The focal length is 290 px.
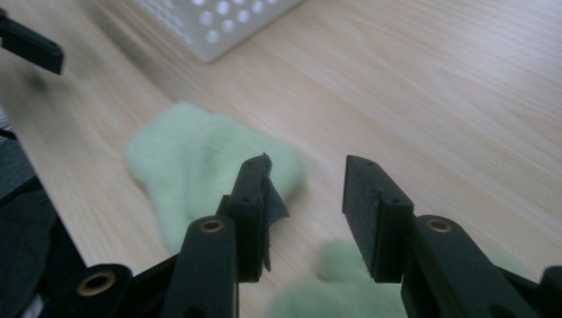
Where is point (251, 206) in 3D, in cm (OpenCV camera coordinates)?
(-0.7, 1.2, 7.2)

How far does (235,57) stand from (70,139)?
141 mm

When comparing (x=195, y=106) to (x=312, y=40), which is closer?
(x=195, y=106)

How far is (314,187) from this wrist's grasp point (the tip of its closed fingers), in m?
0.064

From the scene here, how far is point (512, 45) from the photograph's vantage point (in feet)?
0.683

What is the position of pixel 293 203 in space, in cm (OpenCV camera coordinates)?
(0.8, 2.6, 17.1)

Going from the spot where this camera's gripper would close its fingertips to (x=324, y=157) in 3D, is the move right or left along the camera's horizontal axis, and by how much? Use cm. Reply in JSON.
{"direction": "right", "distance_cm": 1.9}

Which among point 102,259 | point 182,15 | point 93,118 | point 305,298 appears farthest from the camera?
point 93,118

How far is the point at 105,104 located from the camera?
0.229m

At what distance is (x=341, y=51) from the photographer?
0.226 meters

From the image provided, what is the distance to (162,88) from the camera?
0.755ft

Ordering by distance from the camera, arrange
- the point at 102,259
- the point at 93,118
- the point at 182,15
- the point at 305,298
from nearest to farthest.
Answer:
the point at 305,298, the point at 102,259, the point at 182,15, the point at 93,118

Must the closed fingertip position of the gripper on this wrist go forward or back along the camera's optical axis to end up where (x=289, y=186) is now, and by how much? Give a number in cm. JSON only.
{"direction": "forward", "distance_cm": 5.9}

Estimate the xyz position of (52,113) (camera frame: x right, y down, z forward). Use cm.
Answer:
(-18.5, -3.7, 23.1)

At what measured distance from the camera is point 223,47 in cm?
23.1

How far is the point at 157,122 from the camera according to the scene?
8.15 inches

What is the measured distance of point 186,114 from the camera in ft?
0.674

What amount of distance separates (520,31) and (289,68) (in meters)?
0.174

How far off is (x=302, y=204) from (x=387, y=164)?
57mm

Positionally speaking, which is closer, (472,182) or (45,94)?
(472,182)

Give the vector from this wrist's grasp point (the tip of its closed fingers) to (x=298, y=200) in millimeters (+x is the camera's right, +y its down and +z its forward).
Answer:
(2, 18, 59)

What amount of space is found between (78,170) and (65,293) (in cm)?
18.0

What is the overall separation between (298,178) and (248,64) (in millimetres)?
110

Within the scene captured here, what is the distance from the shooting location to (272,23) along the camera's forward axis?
251 mm

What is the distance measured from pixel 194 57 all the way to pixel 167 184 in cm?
11.7

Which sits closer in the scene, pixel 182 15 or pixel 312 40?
pixel 182 15

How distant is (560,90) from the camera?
0.608 feet
